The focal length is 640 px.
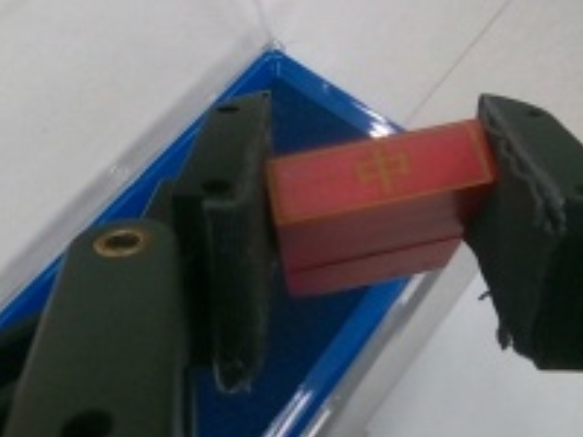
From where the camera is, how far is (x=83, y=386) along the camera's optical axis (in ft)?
0.191

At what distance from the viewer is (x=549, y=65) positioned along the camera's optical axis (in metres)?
0.235

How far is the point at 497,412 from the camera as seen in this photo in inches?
7.03

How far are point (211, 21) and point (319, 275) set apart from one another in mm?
152

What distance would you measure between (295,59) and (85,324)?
0.598ft

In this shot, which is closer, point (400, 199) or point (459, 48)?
point (400, 199)

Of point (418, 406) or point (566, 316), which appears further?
point (418, 406)

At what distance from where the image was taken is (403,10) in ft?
0.805

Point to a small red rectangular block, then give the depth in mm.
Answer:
(380,205), 98 mm

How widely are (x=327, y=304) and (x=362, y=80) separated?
3.64 inches

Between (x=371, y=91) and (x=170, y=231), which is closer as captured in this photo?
(x=170, y=231)

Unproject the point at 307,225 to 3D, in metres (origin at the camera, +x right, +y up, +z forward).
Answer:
(0.003, -0.001, 0.098)

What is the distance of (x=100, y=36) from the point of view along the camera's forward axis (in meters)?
0.234

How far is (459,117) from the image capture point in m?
0.223

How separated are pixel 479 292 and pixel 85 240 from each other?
144mm

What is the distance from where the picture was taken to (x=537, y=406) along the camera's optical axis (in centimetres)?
17.9

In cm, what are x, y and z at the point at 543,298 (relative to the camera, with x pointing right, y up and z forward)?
(3.4, -1.1, 8.4)

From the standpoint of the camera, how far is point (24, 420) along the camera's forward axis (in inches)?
2.16
